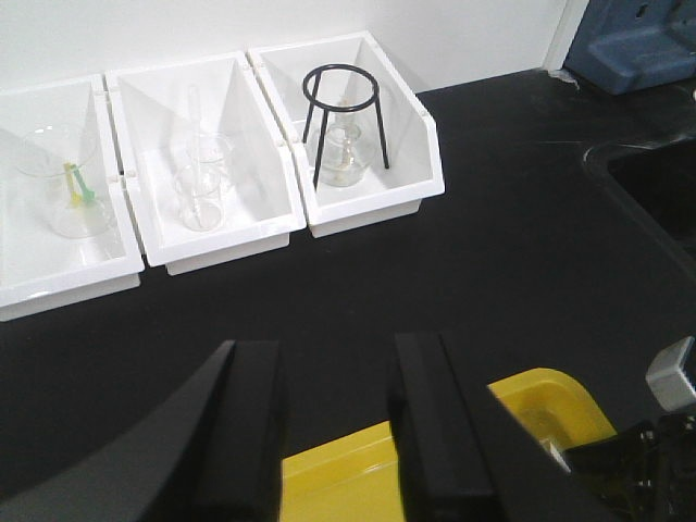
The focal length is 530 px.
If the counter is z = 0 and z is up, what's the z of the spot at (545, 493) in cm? 39.6 cm.
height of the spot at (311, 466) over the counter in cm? 3.4 cm.
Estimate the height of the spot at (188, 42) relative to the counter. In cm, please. 13.2 cm.
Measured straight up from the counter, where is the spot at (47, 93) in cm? 10.6 cm.
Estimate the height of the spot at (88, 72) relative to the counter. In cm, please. 11.6 cm.
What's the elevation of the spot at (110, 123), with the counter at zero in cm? 10.6 cm.
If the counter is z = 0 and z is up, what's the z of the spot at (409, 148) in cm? 6.8 cm.
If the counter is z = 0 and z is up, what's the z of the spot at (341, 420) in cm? 0.0 cm.
